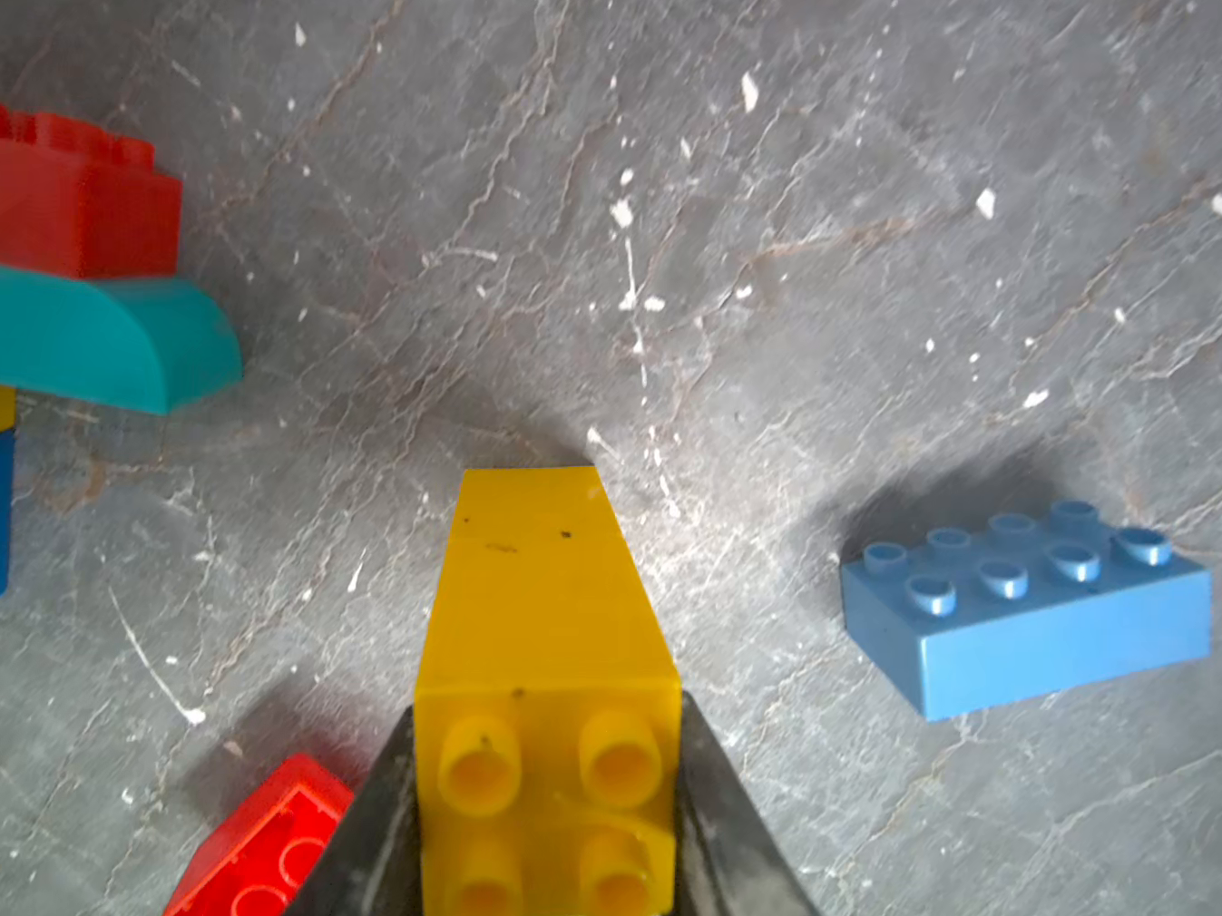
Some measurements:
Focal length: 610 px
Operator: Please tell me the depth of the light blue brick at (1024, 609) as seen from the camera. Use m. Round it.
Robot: 0.12 meters
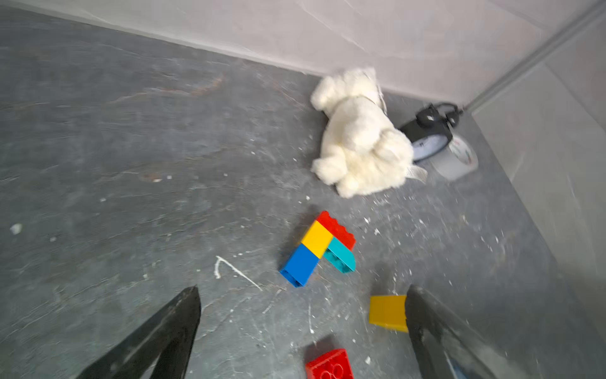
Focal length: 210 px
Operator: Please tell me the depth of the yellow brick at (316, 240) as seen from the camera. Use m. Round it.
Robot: 0.29 meters
